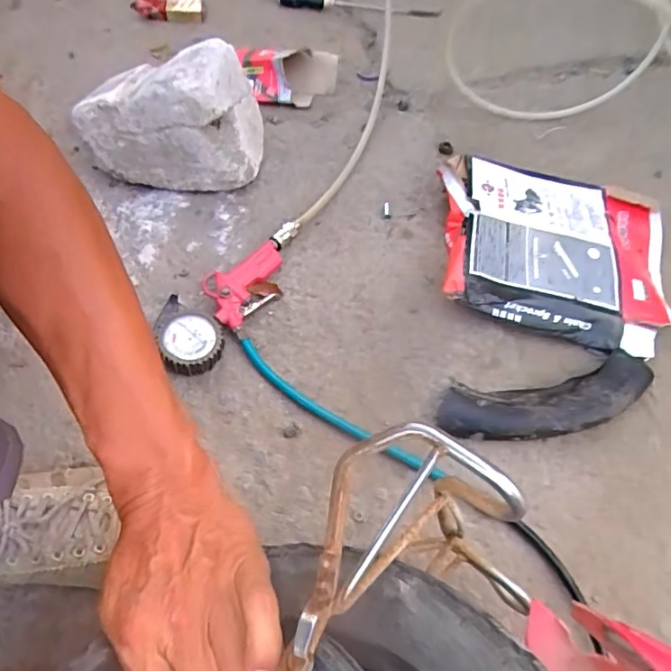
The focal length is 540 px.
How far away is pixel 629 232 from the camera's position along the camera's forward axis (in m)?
0.730

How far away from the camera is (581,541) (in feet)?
1.749

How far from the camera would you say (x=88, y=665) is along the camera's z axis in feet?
1.052

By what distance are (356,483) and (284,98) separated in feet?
2.021

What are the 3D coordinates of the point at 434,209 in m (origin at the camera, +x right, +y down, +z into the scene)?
(0.140, -0.178, 0.763)

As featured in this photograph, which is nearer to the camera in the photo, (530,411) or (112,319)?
(112,319)

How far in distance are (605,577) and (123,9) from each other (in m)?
1.096

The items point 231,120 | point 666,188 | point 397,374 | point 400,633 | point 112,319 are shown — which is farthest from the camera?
point 666,188

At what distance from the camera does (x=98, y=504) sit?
487 mm

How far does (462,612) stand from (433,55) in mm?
819

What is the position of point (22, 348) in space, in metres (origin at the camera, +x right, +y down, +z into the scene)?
(-0.351, 0.015, 0.604)

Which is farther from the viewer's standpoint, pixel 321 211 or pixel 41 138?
pixel 321 211

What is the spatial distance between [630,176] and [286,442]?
0.633 m

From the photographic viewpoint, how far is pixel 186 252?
2.266 ft

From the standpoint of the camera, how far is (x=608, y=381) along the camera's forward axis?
0.606 meters

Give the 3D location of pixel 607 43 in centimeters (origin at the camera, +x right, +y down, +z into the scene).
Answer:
(43.0, -46.2, 85.2)

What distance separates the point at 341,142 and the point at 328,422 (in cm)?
43.8

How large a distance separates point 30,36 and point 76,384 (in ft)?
2.920

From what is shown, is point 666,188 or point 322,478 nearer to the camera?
point 322,478

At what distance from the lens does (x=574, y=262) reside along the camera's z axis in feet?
2.235

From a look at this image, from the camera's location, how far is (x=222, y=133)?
2.238 ft

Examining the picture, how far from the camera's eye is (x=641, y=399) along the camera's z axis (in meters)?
0.617

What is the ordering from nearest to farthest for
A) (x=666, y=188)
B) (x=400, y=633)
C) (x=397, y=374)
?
(x=400, y=633), (x=397, y=374), (x=666, y=188)
